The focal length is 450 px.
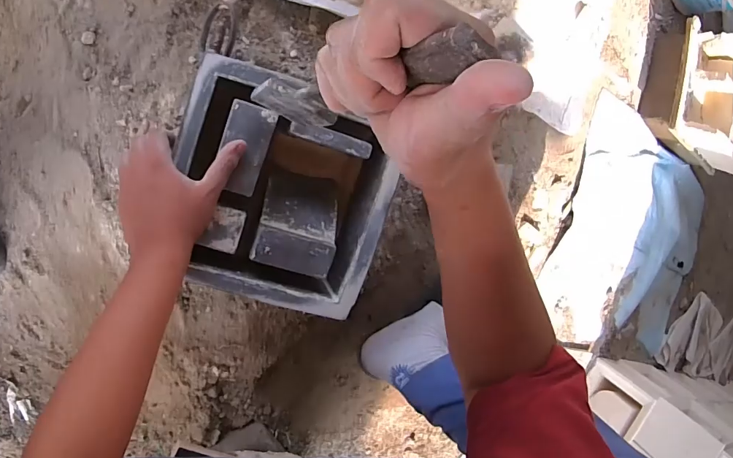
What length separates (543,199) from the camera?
0.76m

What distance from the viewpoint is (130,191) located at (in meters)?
0.41

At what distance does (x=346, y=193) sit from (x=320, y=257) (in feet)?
0.34

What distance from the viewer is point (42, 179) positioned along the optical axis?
1.585 ft

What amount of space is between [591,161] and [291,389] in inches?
26.39

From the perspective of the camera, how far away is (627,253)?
867mm

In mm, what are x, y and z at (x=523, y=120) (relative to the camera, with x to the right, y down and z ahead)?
(269, -169, 702)

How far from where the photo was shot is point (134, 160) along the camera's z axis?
1.352 ft

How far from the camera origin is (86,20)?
1.491 ft

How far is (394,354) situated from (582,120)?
0.53 m

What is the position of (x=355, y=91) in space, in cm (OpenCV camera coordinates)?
(-0.3, -6.0, 19.1)

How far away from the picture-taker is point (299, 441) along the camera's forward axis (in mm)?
717

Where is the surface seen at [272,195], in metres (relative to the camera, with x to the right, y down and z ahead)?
(-0.108, -0.039, 0.510)

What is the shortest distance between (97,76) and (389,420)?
733 millimetres

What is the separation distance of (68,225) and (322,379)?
1.493 ft

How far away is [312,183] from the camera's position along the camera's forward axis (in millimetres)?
546

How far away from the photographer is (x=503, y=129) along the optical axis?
2.289 ft
